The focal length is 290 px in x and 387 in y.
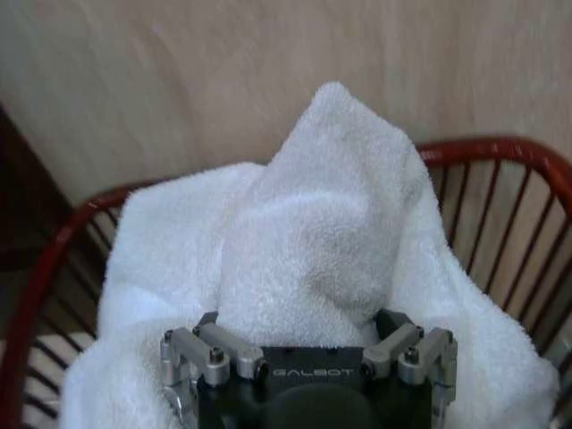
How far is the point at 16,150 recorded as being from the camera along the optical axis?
253mm

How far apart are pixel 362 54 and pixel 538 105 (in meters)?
0.144

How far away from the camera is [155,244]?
0.222 meters

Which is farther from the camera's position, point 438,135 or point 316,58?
point 438,135

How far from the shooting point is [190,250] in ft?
0.700

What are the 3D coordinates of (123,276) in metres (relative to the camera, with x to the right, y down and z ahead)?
(-0.126, 0.033, 0.219)

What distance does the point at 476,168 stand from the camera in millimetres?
237

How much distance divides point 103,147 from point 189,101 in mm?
92

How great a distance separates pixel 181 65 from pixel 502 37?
22.9 centimetres

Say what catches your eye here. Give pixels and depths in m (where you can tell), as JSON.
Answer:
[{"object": "hamper", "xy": [500, 152], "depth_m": 0.219}, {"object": "towel", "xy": [313, 259]}]

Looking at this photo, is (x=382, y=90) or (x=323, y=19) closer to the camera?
(x=323, y=19)

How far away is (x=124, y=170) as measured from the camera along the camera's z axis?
27.0 cm

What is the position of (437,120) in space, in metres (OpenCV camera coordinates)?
(0.120, -0.060, 0.233)

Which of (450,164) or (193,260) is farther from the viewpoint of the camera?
(450,164)

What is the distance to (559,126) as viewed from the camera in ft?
0.763

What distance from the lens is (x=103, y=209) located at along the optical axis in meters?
0.276

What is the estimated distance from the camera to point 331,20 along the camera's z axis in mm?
197

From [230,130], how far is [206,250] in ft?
0.269
